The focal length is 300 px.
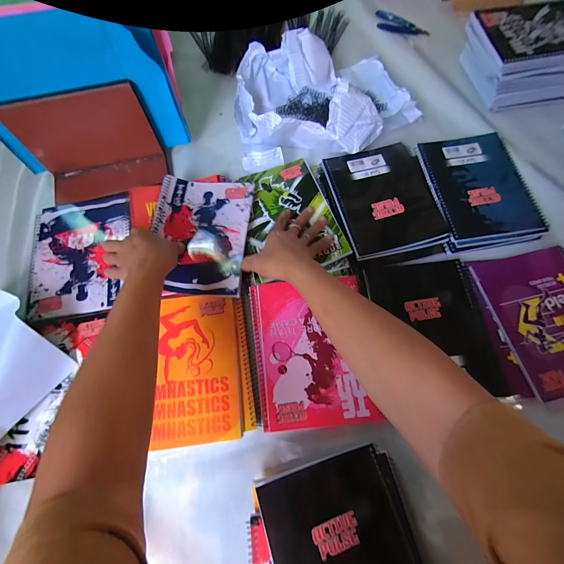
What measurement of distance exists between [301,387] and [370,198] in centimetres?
31.4

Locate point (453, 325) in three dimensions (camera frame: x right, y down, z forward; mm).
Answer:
(239, 61, 414)

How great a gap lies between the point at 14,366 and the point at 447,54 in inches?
36.74

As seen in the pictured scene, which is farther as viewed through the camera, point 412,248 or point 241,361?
point 412,248

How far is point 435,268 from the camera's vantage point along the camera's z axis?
0.451 meters

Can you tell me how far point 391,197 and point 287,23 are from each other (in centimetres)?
51.5

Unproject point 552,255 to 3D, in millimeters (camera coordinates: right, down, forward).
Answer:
(412, -40, 452)

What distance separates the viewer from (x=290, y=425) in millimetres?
376

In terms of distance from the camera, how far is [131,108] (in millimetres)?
452

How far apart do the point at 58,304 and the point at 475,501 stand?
529mm

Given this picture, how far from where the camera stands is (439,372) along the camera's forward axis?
0.237 m

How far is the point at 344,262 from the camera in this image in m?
0.453

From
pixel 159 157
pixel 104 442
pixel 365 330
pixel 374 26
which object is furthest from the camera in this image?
pixel 374 26

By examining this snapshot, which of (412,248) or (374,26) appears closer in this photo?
(412,248)

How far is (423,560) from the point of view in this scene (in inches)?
12.89

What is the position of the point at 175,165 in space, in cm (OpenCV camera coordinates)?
(-19.7, -21.6, 54.8)

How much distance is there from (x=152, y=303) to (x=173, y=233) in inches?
6.85

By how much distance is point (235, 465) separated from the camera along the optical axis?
1.215ft

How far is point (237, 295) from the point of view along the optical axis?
0.417 metres

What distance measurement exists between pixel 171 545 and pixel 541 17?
1.002 metres

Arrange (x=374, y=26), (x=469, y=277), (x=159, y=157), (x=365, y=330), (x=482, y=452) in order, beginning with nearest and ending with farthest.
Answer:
1. (x=482, y=452)
2. (x=365, y=330)
3. (x=469, y=277)
4. (x=159, y=157)
5. (x=374, y=26)

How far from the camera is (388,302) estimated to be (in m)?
0.435

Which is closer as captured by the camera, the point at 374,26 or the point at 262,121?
the point at 262,121
